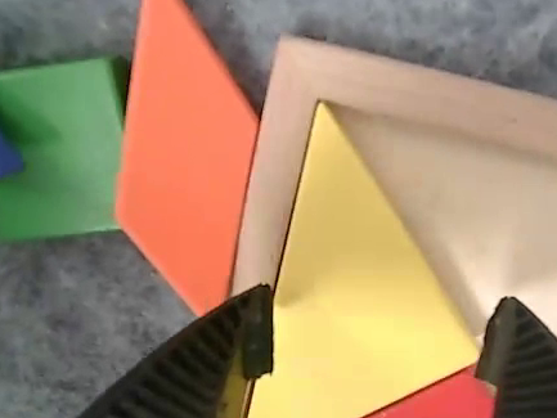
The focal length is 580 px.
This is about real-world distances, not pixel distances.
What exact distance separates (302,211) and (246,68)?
3.2 centimetres

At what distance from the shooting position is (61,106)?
0.117m

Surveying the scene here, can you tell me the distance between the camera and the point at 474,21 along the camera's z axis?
112 mm

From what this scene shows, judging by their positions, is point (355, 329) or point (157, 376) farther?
point (355, 329)

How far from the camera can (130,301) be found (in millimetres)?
144

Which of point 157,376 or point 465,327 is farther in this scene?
point 465,327

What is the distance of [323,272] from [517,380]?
0.151 ft

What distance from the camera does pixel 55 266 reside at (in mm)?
143

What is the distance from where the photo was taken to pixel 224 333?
0.109 meters

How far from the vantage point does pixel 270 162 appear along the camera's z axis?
0.391ft

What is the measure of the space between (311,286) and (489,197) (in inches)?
1.71

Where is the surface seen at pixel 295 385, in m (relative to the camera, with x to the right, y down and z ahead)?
(0.004, 0.042, 0.136)

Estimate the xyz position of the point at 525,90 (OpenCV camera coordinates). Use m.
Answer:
(0.050, -0.024, 0.116)

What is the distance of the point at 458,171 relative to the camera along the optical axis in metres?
0.122

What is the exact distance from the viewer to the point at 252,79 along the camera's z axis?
0.398ft

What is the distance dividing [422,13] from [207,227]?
2.39 inches

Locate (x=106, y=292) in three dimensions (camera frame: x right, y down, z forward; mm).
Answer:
(-41, 20, 143)

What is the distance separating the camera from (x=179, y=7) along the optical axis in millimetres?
108

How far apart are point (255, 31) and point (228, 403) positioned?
0.071 metres

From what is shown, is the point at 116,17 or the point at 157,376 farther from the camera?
the point at 116,17
